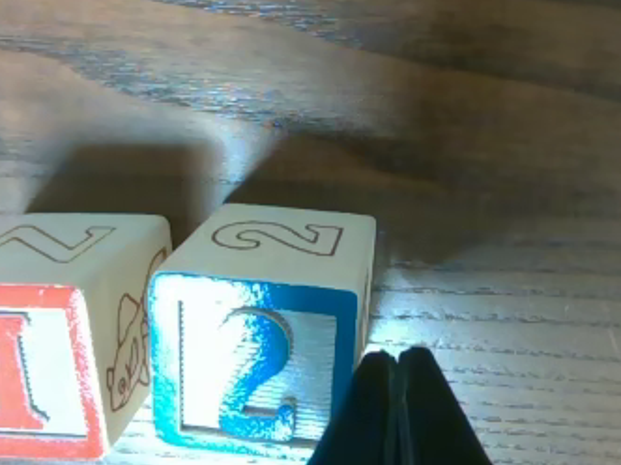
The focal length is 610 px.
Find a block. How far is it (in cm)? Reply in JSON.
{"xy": [23, 325], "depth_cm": 8.6}
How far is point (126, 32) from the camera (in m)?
0.105
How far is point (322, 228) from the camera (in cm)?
10.4
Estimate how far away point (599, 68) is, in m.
0.102
